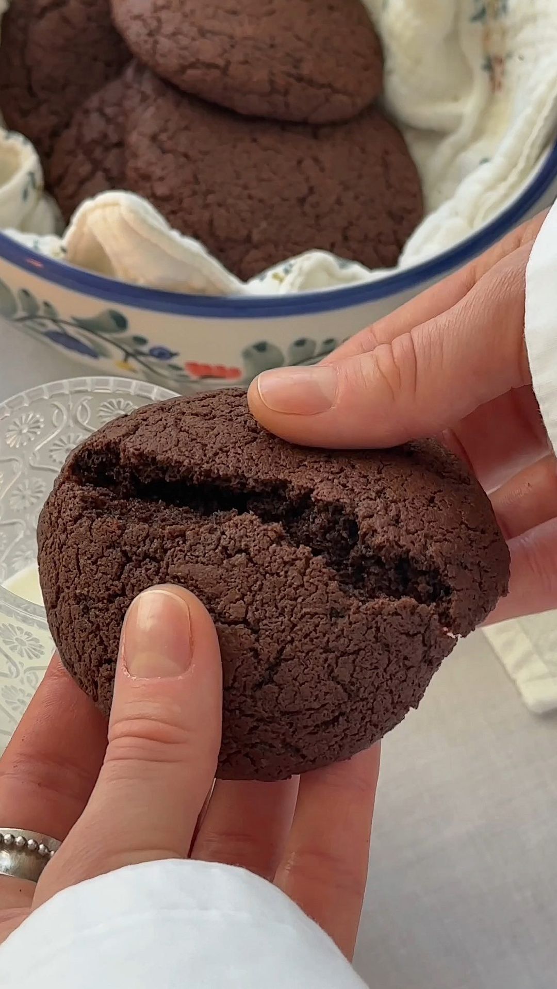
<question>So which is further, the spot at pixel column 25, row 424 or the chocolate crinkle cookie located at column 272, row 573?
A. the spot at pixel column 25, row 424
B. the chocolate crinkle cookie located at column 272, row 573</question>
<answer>A.</answer>
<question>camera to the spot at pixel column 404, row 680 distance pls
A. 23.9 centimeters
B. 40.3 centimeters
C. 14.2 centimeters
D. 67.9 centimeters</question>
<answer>A.</answer>
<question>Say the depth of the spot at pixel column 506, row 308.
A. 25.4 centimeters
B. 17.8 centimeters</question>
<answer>A.</answer>
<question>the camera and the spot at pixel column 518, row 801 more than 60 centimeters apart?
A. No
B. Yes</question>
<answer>A.</answer>
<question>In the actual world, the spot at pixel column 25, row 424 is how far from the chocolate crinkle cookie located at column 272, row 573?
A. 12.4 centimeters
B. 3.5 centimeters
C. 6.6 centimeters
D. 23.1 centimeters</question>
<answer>A.</answer>
